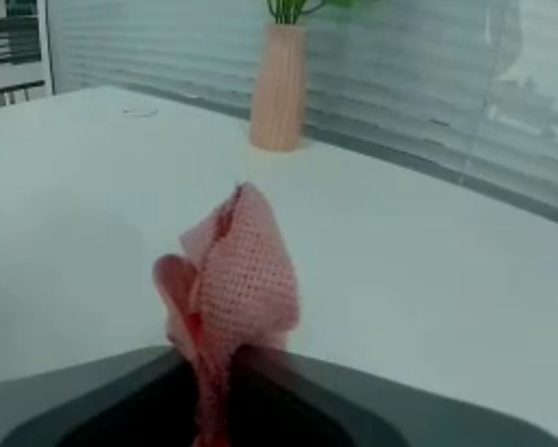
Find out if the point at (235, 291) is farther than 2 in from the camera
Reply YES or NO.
YES
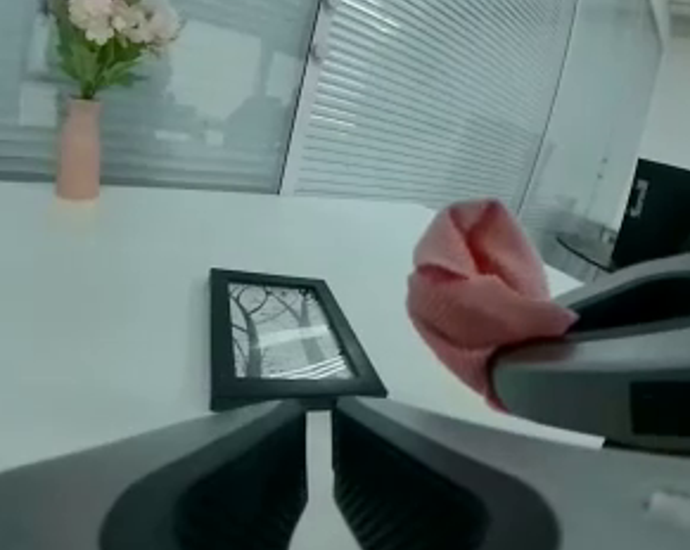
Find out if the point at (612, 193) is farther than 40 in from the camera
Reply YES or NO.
YES
